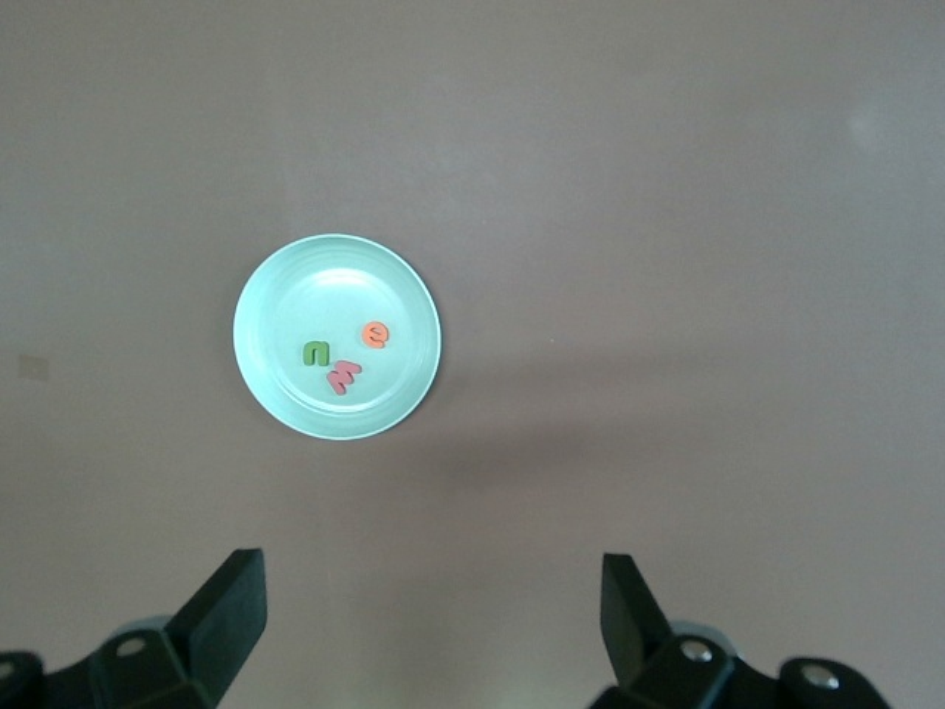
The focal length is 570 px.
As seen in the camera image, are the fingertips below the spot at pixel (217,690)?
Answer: No.
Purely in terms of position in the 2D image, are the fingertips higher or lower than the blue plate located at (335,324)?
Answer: Lower.
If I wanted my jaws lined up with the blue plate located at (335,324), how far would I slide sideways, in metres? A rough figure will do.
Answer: Left by 0.12 m.
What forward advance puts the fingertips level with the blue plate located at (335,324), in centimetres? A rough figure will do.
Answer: 41 cm.
